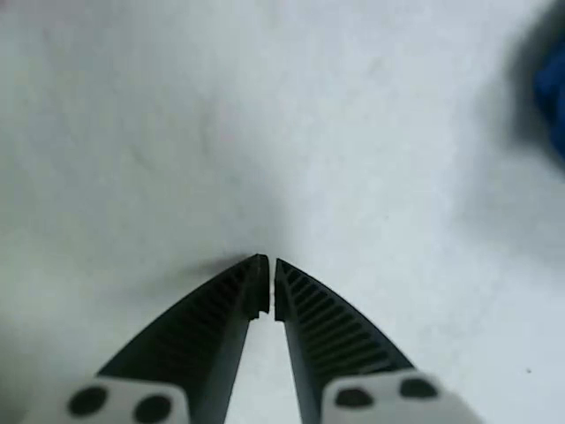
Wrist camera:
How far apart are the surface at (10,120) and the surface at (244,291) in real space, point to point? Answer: 0.079 m
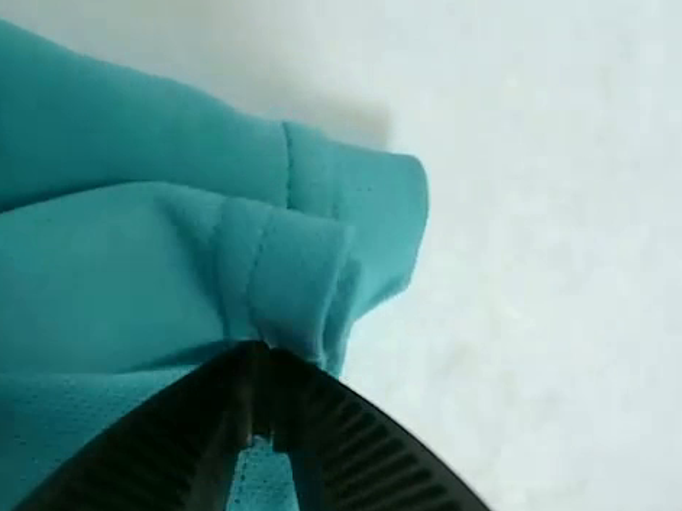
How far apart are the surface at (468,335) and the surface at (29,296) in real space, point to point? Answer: 0.086 m
